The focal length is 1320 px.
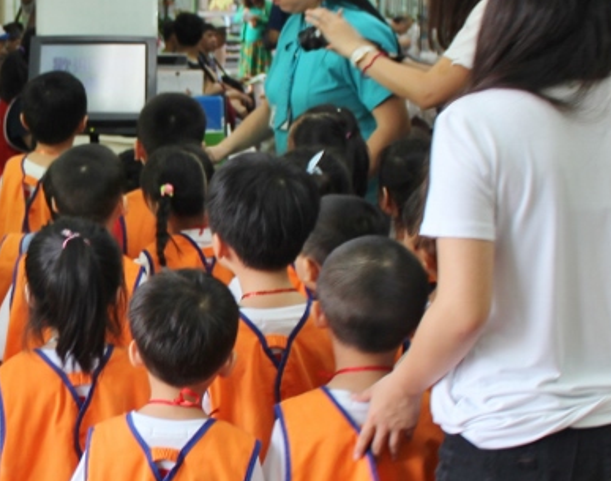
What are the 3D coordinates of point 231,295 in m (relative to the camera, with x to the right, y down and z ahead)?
(-0.12, 0.09, 2.08)

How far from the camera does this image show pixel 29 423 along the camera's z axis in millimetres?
2221

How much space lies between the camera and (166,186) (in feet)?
9.67

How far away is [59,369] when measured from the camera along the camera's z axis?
2.24 meters

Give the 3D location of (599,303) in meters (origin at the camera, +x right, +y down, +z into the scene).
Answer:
(0.38, 0.08, 1.70)

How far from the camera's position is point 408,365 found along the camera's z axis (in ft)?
5.69

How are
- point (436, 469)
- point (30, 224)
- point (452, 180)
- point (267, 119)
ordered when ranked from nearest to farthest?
point (452, 180) → point (436, 469) → point (30, 224) → point (267, 119)

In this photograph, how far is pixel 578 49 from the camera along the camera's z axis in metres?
1.67

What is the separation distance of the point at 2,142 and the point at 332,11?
5.79ft

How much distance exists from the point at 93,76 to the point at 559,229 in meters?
3.87

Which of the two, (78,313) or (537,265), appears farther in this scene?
(78,313)

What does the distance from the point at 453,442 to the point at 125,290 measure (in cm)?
89

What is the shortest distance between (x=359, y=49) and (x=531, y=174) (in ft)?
4.36

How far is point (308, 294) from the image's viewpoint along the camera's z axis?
2475 mm

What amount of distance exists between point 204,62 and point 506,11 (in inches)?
234

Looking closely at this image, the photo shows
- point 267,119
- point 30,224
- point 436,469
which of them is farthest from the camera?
point 267,119

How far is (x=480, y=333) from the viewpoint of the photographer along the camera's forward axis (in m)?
1.70

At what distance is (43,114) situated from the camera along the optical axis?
3.47 meters

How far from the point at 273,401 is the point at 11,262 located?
0.92 metres

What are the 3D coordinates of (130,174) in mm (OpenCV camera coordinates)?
(-529, -200, 4001)

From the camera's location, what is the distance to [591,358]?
1705 millimetres

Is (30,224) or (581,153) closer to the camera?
(581,153)
